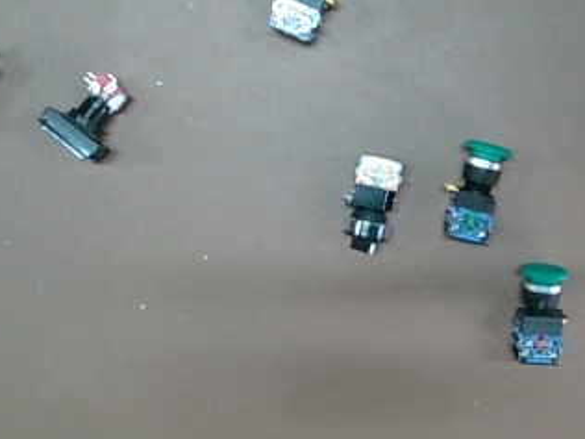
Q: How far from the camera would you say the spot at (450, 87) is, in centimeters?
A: 56.5
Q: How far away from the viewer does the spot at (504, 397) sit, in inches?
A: 23.1
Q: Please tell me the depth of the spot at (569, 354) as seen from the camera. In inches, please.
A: 22.8
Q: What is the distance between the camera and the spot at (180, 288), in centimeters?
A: 60.4
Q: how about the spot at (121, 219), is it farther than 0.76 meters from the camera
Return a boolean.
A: false
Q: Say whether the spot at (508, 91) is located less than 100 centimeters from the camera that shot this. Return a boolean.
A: true
